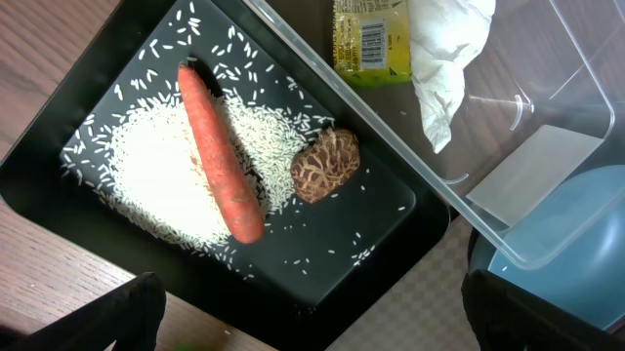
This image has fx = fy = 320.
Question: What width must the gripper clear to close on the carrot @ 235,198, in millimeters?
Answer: 23mm

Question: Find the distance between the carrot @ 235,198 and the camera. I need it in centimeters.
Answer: 22.8cm

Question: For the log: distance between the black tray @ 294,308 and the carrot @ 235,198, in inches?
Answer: 5.6in

